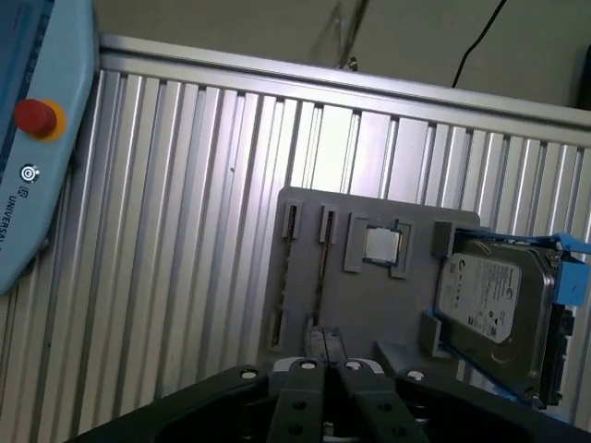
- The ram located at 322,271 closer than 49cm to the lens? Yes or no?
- Yes.
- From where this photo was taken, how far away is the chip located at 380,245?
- 35.7cm.
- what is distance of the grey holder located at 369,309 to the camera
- 36.7cm.
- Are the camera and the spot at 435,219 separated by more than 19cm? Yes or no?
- Yes.
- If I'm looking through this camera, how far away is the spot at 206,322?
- 37.0cm.
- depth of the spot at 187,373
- 37.1cm.
